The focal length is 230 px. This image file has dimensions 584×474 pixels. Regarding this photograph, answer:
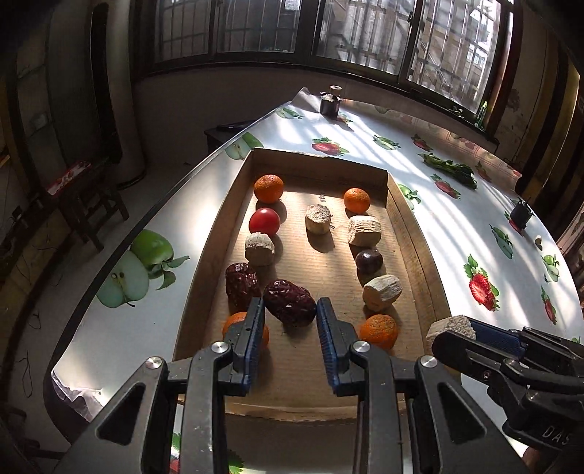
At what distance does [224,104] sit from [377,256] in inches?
59.01

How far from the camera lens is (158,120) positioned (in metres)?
1.35

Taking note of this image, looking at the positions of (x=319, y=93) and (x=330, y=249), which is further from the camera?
(x=319, y=93)

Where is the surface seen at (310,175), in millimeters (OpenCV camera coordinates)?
(27, -100, 308)

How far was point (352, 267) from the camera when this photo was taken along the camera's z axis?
0.708ft

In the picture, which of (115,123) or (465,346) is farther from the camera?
(115,123)

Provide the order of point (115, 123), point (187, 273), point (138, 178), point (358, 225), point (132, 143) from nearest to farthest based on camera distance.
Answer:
point (187, 273)
point (358, 225)
point (115, 123)
point (132, 143)
point (138, 178)

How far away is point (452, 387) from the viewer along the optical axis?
48 millimetres

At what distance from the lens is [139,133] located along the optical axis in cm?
144.4

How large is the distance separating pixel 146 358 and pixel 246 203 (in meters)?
0.20

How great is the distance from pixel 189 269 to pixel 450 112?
1493 mm

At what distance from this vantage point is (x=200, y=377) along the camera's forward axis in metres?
0.06

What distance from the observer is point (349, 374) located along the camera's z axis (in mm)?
68

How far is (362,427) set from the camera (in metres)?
0.04

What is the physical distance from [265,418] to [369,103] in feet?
4.57

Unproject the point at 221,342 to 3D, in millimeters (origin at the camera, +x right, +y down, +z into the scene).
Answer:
(-27, 38, 79)

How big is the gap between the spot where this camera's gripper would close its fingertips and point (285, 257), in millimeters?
88

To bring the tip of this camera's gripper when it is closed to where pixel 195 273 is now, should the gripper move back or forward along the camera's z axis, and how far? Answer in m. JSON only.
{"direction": "forward", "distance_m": 0.022}

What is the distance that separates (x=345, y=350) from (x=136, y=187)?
192.0 centimetres

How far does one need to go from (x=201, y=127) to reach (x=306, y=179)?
148.4cm

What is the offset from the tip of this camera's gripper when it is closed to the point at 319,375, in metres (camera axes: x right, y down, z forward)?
(0.022, 0.063, 0.016)

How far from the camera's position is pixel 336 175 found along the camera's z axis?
1.006ft

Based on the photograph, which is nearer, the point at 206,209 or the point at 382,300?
the point at 382,300

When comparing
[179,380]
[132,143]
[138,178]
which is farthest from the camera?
[138,178]

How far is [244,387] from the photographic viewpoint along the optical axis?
6.6cm

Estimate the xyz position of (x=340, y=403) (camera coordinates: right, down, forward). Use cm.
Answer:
(3.6, 11.7, 13.3)

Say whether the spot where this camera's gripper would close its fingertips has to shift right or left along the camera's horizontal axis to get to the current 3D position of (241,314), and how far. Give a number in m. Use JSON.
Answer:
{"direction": "left", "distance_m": 0.035}
